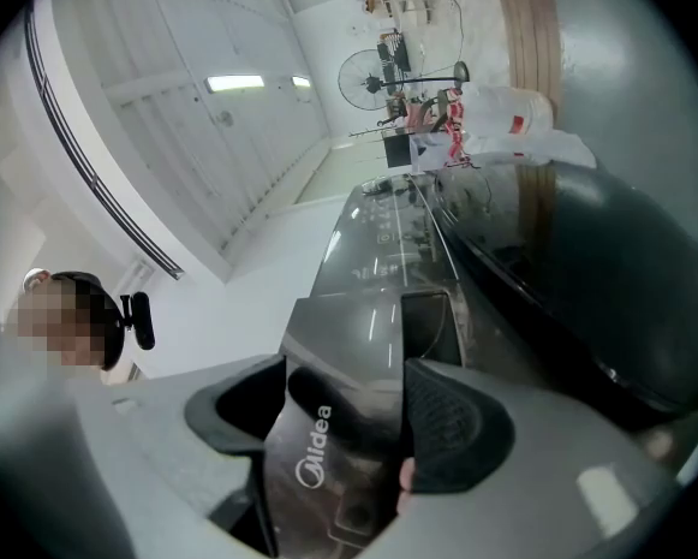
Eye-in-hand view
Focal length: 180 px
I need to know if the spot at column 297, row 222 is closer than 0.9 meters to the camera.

No

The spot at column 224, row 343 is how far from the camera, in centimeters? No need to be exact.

The camera is 115 centimeters from the spot at column 224, row 343.

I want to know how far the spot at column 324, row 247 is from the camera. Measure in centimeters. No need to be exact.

Looks like 151 centimeters.

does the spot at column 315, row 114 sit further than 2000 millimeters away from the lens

Yes

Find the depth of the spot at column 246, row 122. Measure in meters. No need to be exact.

Roughly 1.90 meters.

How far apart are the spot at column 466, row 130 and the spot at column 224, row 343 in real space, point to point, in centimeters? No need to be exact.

My estimate is 198 centimeters.

